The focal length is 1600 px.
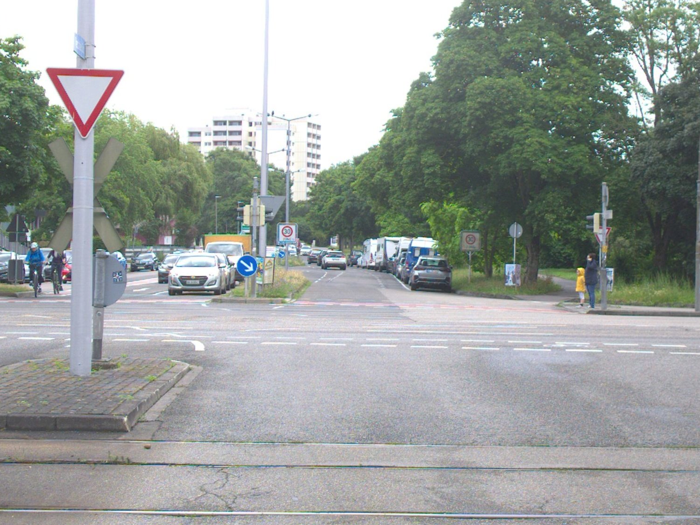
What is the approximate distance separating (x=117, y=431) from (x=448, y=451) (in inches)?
108

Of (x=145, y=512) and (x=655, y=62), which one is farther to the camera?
(x=655, y=62)

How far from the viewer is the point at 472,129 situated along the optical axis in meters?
66.1

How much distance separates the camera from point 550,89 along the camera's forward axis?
65519mm

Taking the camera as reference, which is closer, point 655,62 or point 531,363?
point 531,363

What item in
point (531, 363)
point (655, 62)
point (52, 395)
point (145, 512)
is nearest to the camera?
point (145, 512)

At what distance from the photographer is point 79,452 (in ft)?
40.0

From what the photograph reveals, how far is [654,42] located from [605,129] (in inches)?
306

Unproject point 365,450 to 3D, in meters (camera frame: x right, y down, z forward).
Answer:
(0.12, 1.49, 12.82)

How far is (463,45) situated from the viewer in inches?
2711

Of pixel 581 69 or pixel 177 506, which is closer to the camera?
pixel 177 506

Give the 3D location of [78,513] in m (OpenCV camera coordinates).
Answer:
(-1.58, 1.46, 9.35)

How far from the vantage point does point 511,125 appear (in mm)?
64435

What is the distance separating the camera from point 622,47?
65.8 metres

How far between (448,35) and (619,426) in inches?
2272

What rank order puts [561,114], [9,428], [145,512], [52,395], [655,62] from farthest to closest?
[655,62] > [561,114] > [52,395] > [9,428] > [145,512]

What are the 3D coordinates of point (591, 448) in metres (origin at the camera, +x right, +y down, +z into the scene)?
(1.97, 1.51, 13.15)

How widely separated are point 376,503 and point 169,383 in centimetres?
667

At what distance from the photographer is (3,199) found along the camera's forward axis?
51.9 metres

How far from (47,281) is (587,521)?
143ft

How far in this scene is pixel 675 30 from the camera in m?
65.2

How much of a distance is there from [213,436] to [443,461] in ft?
7.10

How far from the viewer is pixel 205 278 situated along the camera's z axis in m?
54.0
